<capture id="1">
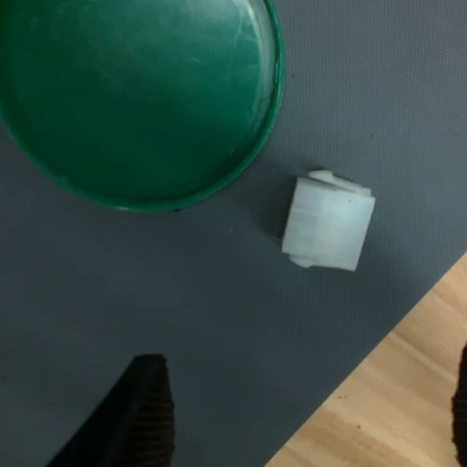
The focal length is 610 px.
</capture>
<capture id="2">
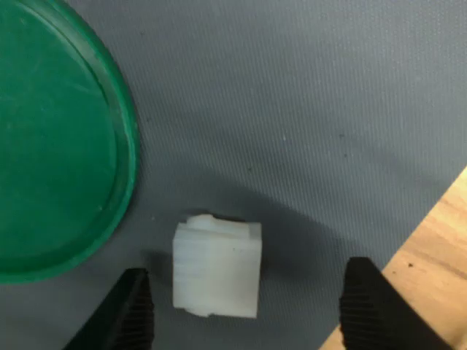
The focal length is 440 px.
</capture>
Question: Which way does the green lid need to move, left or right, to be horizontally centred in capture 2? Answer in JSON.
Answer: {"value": "right"}

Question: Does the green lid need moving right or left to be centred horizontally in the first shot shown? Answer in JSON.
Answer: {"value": "right"}

